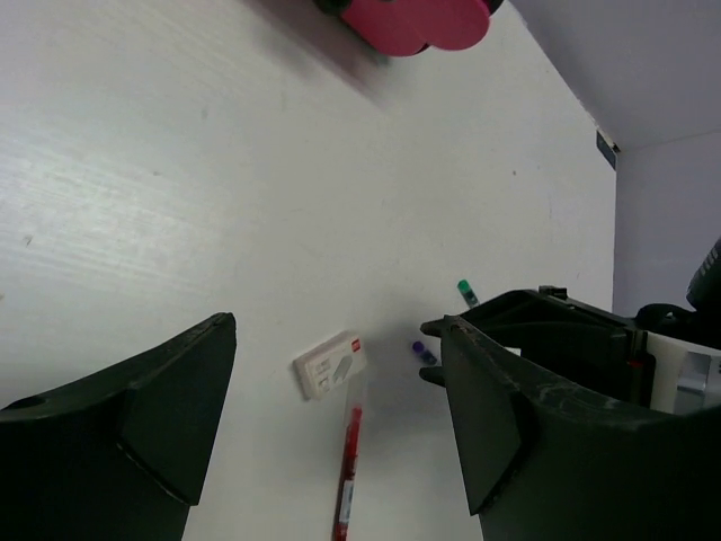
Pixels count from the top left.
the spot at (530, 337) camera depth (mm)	259
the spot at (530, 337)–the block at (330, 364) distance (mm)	139
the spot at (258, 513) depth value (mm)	291
